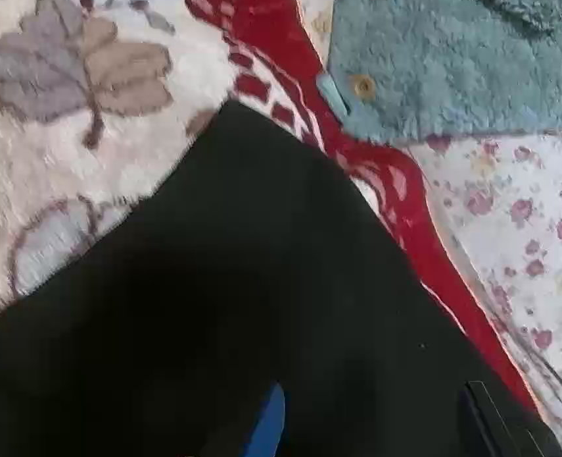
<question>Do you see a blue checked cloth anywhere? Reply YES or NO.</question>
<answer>NO</answer>
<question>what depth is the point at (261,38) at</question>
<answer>approx. 0.338 m</answer>
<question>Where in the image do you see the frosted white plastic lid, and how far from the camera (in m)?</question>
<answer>no frosted white plastic lid visible</answer>
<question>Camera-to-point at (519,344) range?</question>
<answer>approx. 0.399 m</answer>
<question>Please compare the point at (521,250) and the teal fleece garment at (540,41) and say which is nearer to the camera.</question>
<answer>the teal fleece garment at (540,41)</answer>
